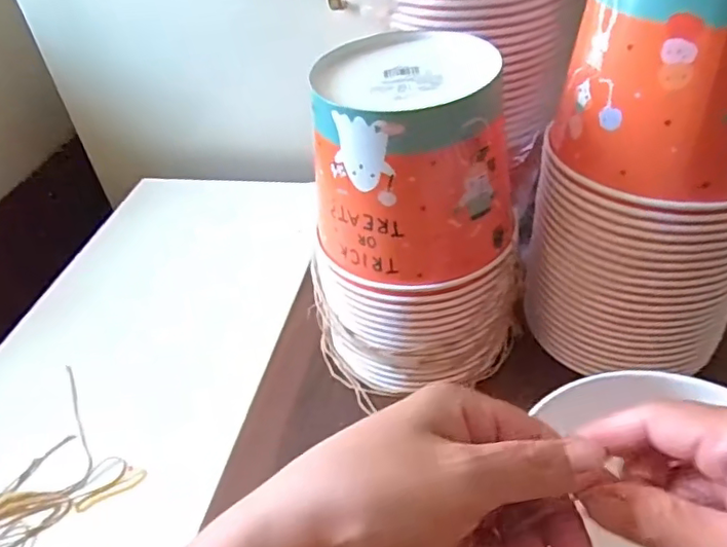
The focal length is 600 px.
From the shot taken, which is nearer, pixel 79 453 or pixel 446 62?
pixel 446 62

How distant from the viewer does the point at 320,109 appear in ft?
1.301

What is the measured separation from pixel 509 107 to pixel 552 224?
11.1cm

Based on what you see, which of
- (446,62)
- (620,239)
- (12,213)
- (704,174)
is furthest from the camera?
(12,213)

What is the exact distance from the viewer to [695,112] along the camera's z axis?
13.78 inches

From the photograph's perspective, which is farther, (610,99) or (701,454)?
(610,99)

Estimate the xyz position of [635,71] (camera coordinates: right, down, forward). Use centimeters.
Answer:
(16.2, -12.1, 35.7)

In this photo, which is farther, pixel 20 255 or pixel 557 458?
pixel 20 255

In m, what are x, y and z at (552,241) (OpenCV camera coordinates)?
(0.158, -0.027, 0.500)

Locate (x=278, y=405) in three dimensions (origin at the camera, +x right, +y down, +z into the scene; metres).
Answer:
(-0.074, 0.115, 0.521)

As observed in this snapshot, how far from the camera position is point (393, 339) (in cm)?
48.1

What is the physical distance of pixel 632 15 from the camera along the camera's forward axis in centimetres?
34.7

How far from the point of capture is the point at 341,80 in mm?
426

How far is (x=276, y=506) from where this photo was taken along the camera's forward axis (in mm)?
202

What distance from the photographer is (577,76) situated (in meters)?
0.401

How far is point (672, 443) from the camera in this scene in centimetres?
21.6

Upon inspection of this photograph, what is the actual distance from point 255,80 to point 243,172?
0.155 meters

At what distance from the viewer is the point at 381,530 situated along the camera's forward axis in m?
0.193

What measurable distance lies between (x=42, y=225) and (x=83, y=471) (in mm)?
726

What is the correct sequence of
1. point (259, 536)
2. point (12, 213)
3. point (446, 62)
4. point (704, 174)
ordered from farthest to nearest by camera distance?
point (12, 213) > point (446, 62) > point (704, 174) > point (259, 536)

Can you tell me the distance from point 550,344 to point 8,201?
0.927 metres

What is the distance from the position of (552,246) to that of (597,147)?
121mm

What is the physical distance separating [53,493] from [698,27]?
54.9 cm
